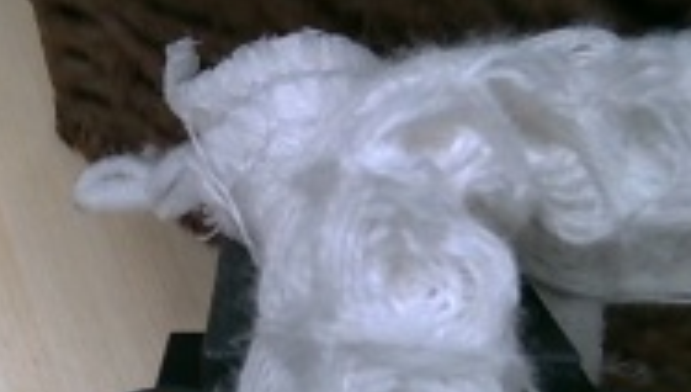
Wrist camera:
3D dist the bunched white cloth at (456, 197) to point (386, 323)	1.3 centimetres
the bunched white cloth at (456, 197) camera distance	7.2 centimetres
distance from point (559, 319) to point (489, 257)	1.5 centimetres
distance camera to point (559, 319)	8.0 centimetres
